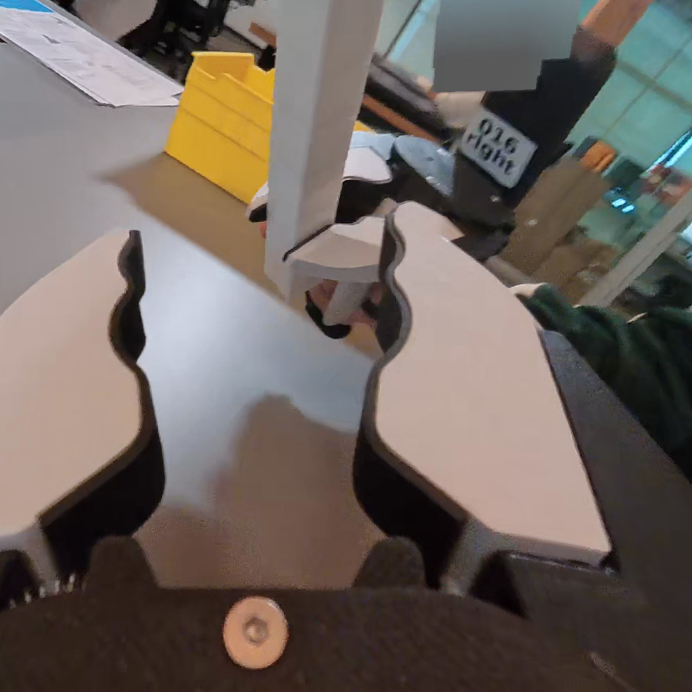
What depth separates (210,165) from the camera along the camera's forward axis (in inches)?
19.75

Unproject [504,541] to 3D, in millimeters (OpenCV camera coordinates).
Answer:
(17, 21, 69)

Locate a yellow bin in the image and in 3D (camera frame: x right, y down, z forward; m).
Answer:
(221, 125), at (-0.122, -0.214, 0.478)

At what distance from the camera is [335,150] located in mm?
165

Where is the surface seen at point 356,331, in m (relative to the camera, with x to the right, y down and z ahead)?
(0.004, -0.016, 0.456)

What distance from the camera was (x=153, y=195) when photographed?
0.424 metres

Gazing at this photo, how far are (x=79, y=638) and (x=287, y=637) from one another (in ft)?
0.063

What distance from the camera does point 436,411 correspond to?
0.082m

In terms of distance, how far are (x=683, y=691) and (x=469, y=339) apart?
4.9 cm

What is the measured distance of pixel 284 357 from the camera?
0.365 meters

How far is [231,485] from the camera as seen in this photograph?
0.259 m

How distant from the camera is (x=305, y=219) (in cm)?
19.0

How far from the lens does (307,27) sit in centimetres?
11.7
